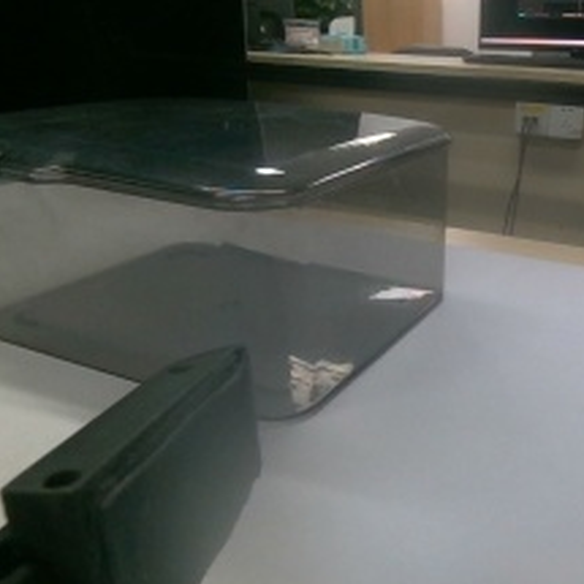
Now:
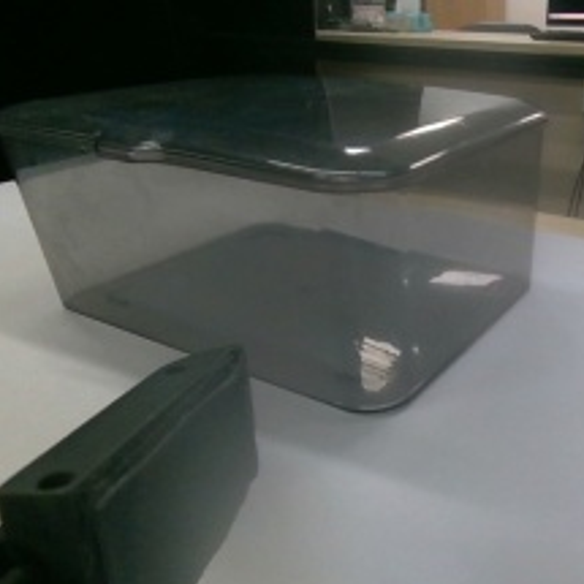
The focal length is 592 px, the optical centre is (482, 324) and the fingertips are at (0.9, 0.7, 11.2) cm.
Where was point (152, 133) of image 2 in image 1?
[55, 154]
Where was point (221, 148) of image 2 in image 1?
[121, 168]
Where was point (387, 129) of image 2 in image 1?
[290, 149]
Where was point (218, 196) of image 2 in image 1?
[123, 216]
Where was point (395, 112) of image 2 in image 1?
[300, 134]
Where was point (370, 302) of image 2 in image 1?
[280, 316]
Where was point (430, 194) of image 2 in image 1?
[332, 210]
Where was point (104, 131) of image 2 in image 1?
[6, 153]
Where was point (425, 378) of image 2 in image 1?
[333, 386]
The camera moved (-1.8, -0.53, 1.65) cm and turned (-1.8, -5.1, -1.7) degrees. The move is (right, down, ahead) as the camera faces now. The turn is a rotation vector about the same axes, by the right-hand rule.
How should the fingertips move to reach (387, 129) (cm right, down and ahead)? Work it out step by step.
Match in image 1: (290, 149)
Lens distortion: small
Corrected for the turn = (290, 149) rotated by (1.8, 5.1, 1.7) degrees = (351, 128)
Shift in x = 351 - 387 = -36 px
Pixels from centre = 351 - 482 = -131 px
Depth = (focal length * move right - pixels from centre * move ahead) / shift = (592 * (-1.8) - (-131) * 1.65) / (-36) = (-1065.6 - (-216.15)) / (-36) = -849.45 / (-36) = 23.6 cm
Right of the camera = (x - centre x) * depth / focal length = (387 - 482) * 23.6 / 592 = -3.8 cm
Down from the camera = (y - centre y) * depth / focal length = (129 - 324) * 23.6 / 592 = -7.8 cm
Offset = (right, down, depth) - fingertips = (-3.8, -7.8, 23.6) - (0.9, 0.7, 11.2) = (-4.7, -8.5, 12.4) cm
Between the fingers? no
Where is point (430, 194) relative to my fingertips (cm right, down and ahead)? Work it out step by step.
Match in image 1: (332, 210)
Lens distortion: small
Corrected for the turn = (332, 210) rotated by (1.8, 5.1, 1.7) degrees = (390, 189)
Shift in x = 390 - 430 = -40 px
Pixels from centre = 390 - 482 = -92 px
Depth = (focal length * move right - pixels from centre * move ahead) / shift = (592 * (-1.8) - (-92) * 1.65) / (-40) = (-1065.6 - (-151.8)) / (-40) = -913.8 / (-40) = 22.8 cm
Right of the camera = (x - centre x) * depth / focal length = (430 - 482) * 22.8 / 592 = -2.0 cm
Down from the camera = (y - centre y) * depth / focal length = (194 - 324) * 22.8 / 592 = -5.0 cm
Offset = (right, down, depth) - fingertips = (-2.0, -5.0, 22.8) - (0.9, 0.7, 11.2) = (-2.9, -5.7, 11.6) cm
Between the fingers? no
